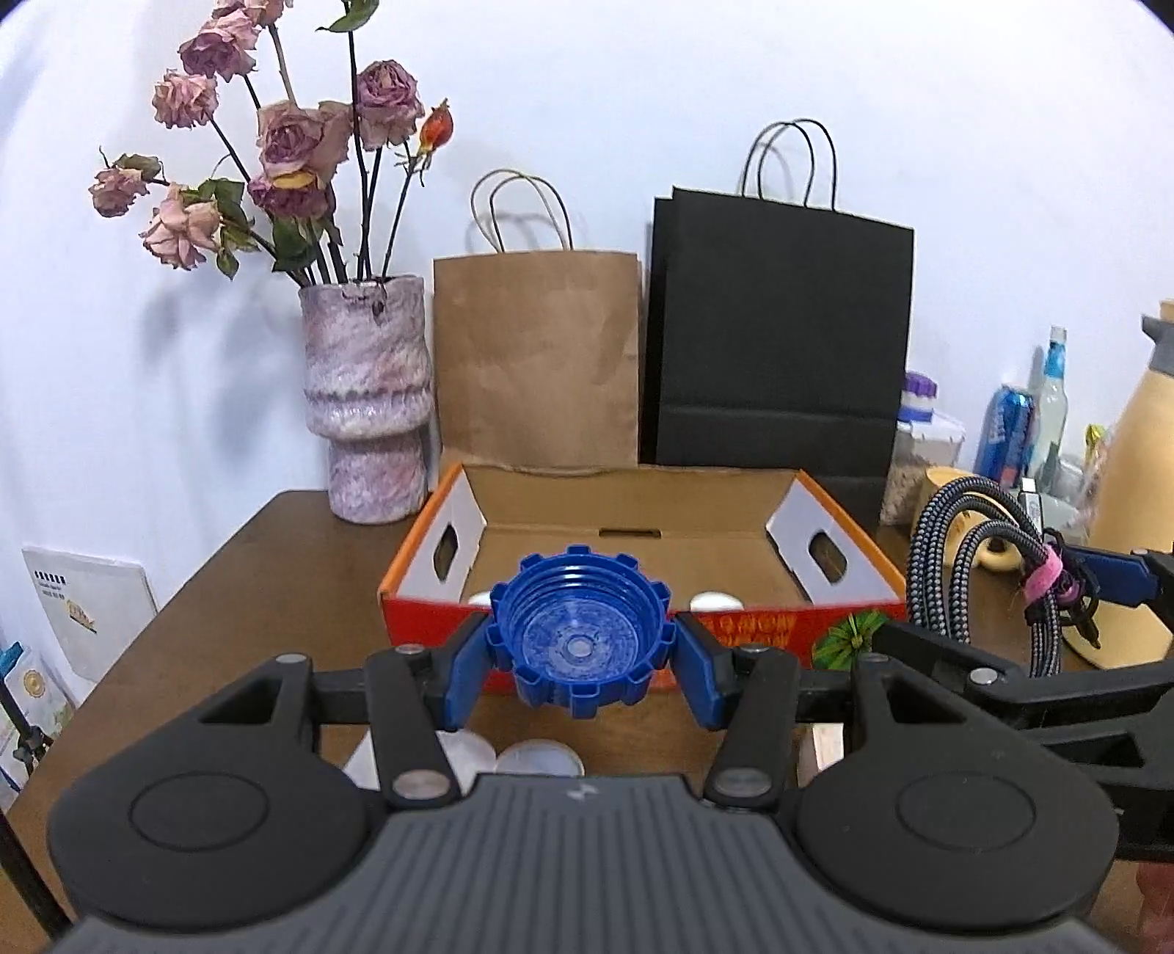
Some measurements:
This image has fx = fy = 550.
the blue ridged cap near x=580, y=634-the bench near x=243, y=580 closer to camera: the blue ridged cap
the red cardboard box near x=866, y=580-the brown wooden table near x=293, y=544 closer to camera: the red cardboard box
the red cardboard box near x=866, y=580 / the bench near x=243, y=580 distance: 51.2 centimeters
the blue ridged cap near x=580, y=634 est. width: 4.8 centimeters
